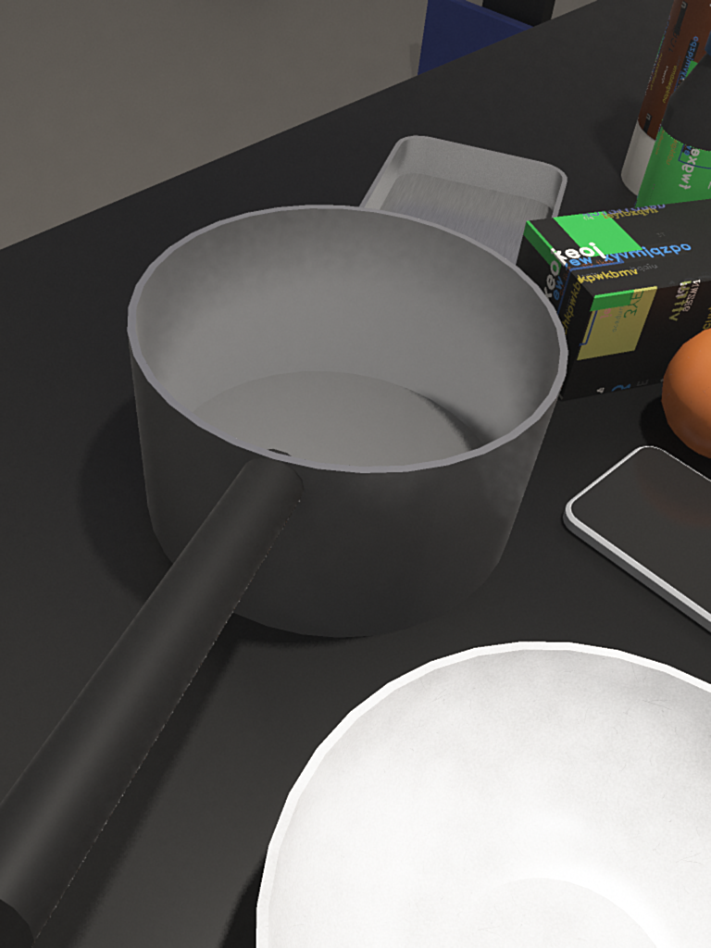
When you look at this photo, can you tell me which of the two, the pot @ (315,383) or pixel (88,720), is positioned farther away from the camera that took it? Format: JSON
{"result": "pot @ (315,383)"}
What depth would a depth sensor at the camera report for pixel (556,705)? Report lengths in centimeters. Format: JSON
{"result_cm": 33.9}
Give the depth of pixel (341,212) relative to the camera. Report lengths in centimeters. Format: JSON
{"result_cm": 44.4}
depth from camera for pixel (552,595)
Report lengths in centimeters. Format: JSON
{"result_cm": 42.0}
Would pixel (269,355) be more than 27 centimetres from the camera in this shot? Format: JSON
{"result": true}
